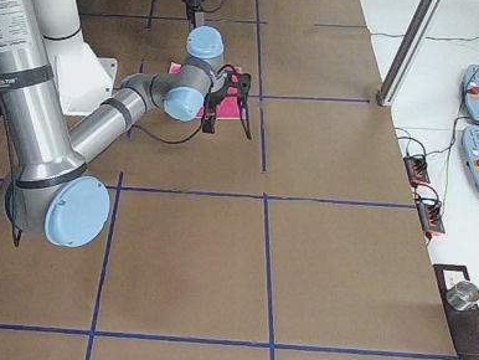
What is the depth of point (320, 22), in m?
1.701
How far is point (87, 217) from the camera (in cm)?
73.4
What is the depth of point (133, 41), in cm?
163.3
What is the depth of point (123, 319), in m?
1.042
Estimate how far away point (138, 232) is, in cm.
117.6
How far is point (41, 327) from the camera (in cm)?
103.2
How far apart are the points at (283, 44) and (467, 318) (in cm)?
104.7
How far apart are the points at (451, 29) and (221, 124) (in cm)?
117.2
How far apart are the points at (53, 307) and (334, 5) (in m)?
1.521
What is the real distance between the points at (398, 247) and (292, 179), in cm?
32.2
